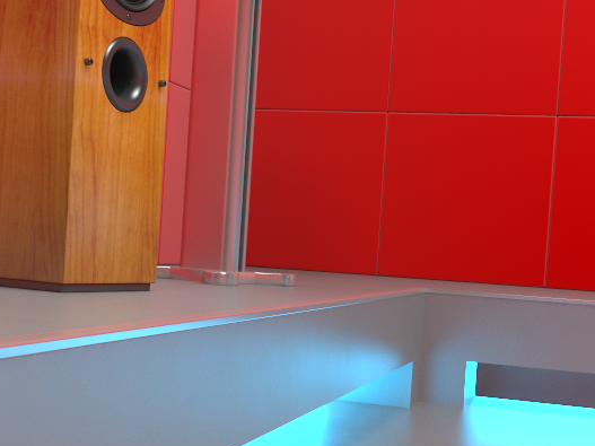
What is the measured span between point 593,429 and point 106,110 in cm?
120

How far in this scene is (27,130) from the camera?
4.31 ft

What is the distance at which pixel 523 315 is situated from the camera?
215 centimetres

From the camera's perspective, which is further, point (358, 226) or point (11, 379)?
point (358, 226)

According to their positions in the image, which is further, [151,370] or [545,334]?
[545,334]

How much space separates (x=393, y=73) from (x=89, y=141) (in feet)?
6.16

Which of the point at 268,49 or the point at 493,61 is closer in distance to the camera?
the point at 493,61

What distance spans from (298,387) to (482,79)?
6.13 feet

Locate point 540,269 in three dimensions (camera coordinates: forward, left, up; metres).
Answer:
(2.92, -0.71, -0.14)

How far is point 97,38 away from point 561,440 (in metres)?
1.12

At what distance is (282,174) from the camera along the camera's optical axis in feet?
10.4

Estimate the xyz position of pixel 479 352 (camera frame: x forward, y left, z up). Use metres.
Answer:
(2.17, -0.40, -0.28)

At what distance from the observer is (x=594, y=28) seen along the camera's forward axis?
2.90 metres

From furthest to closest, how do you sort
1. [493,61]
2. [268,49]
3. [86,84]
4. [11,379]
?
[268,49]
[493,61]
[86,84]
[11,379]

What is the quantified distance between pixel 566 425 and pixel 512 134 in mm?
1152

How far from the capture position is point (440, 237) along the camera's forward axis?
3.01 meters

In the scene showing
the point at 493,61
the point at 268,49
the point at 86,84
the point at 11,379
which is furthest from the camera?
the point at 268,49

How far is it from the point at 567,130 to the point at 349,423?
4.59ft

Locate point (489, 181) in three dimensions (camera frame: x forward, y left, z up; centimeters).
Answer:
(297, -57, 12)

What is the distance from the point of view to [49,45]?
130cm

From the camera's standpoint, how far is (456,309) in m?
2.19

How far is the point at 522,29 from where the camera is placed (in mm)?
2962

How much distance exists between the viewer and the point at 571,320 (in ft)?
6.95
